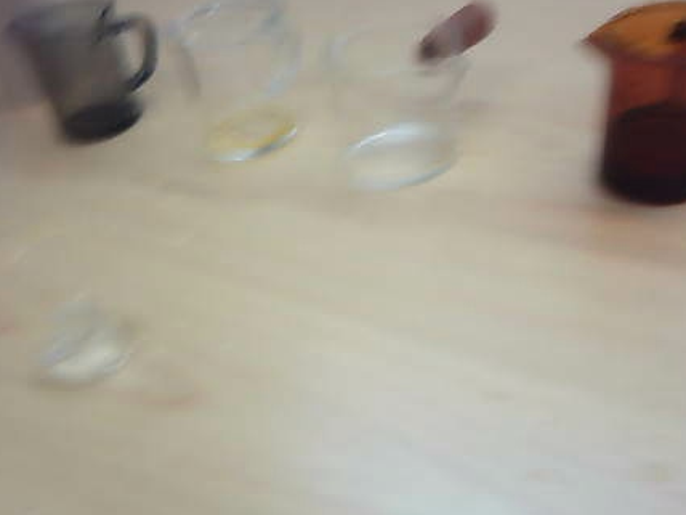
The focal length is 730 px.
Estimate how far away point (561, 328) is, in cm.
25.9
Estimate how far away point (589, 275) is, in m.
0.277
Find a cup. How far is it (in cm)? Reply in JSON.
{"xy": [68, 39], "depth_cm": 39.0}
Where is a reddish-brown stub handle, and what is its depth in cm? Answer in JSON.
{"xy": [470, 23], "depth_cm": 36.1}
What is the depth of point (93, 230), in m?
0.349
